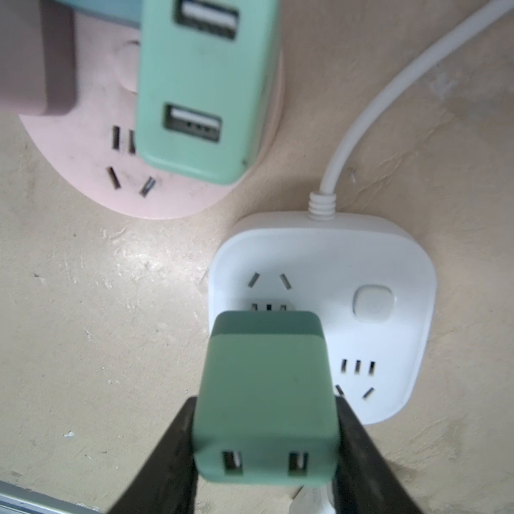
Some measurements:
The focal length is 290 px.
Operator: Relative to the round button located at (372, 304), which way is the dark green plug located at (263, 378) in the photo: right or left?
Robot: left
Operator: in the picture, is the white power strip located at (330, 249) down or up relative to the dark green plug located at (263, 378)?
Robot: up
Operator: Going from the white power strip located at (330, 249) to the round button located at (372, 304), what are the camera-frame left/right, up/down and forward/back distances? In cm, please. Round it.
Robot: right by 2, down by 2, forward by 0
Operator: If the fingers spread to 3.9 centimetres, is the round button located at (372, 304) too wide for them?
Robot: no
